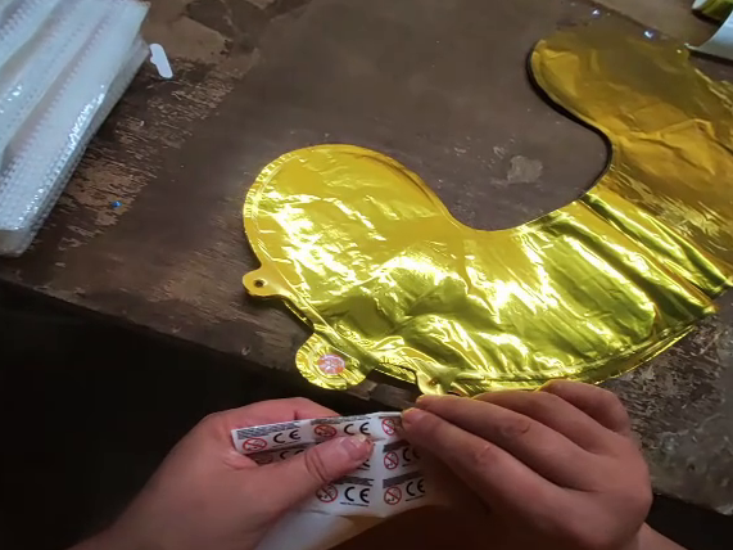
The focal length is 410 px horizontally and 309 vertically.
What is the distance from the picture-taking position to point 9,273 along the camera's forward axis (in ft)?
0.70

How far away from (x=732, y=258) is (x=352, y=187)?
283 mm

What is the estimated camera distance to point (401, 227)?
0.884 feet

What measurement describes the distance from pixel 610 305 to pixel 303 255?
0.658 feet

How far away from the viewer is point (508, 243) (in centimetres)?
28.1

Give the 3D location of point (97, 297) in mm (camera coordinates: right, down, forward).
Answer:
(-144, 16, 215)

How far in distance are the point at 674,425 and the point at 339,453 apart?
9.29 inches

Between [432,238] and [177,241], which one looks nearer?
[177,241]

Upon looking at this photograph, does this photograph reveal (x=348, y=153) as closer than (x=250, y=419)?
No

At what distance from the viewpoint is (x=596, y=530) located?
4.42 inches

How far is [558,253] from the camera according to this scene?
0.28 m

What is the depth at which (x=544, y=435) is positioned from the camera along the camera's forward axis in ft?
0.44

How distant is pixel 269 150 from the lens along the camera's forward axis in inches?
11.20

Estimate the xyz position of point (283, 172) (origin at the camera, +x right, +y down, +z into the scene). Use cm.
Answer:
(-5.0, -7.9, 26.7)

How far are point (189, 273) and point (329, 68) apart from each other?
219 mm

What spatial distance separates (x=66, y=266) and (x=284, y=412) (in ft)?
0.53

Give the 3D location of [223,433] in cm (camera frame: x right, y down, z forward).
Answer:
(-6.1, 8.8, 15.7)

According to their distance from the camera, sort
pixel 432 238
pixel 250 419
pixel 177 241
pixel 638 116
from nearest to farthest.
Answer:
pixel 250 419 → pixel 177 241 → pixel 432 238 → pixel 638 116

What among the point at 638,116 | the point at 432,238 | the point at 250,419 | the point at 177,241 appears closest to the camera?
the point at 250,419

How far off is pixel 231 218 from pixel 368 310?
111 mm

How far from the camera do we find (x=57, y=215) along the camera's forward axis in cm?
23.4

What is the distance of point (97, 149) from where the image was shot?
0.26 metres

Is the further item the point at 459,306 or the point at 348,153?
the point at 348,153
